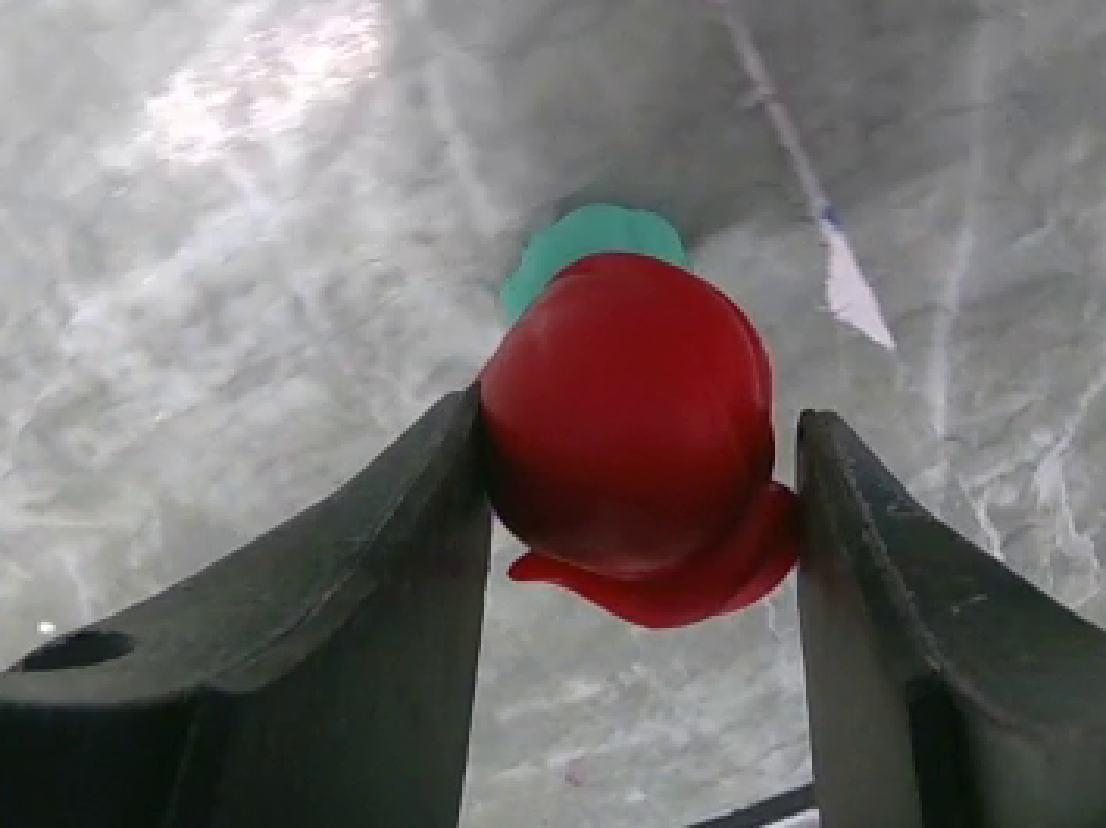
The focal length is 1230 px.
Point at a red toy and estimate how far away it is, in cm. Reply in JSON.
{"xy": [629, 435], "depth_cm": 13.1}
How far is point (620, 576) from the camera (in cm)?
13.9
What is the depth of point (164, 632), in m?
0.079
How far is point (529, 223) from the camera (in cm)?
17.2
